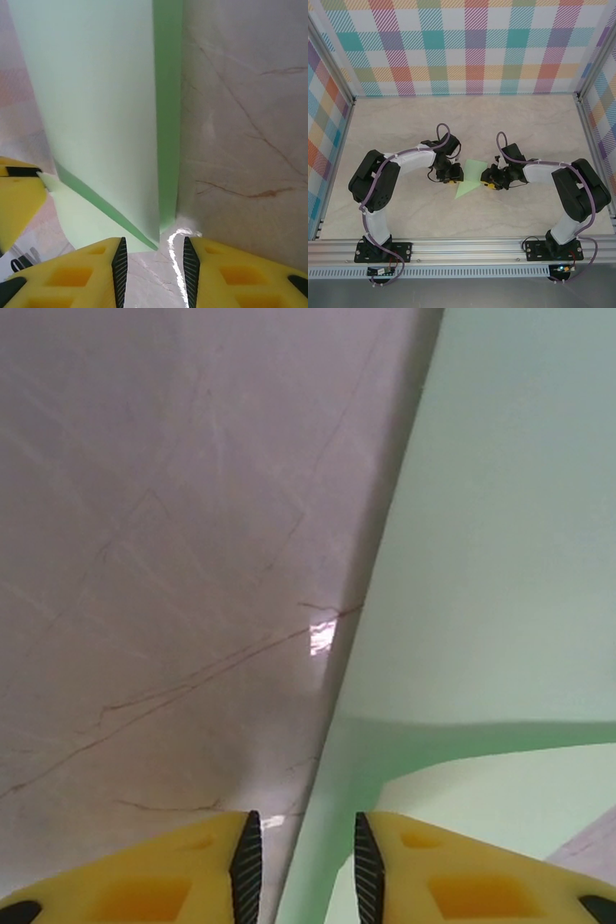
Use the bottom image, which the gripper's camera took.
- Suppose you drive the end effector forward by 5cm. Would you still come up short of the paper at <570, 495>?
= No
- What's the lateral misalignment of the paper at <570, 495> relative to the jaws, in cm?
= 4.5 to the right
